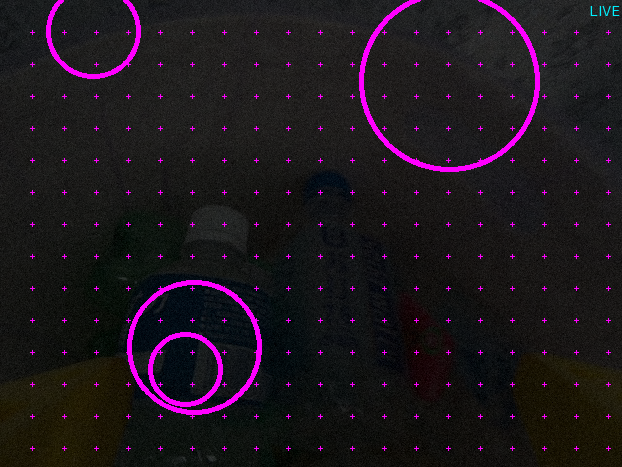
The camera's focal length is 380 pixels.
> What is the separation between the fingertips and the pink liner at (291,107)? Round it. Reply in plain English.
Something like 17 centimeters.
